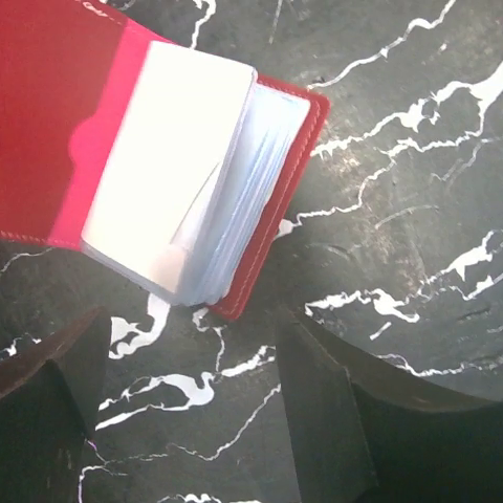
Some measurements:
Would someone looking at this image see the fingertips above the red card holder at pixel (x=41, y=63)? No.
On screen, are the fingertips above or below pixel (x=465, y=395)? The fingertips appear above pixel (x=465, y=395) in the image.
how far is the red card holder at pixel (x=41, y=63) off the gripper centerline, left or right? About 5.4 cm to the left.
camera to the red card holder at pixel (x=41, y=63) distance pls About 16.5 cm from the camera.
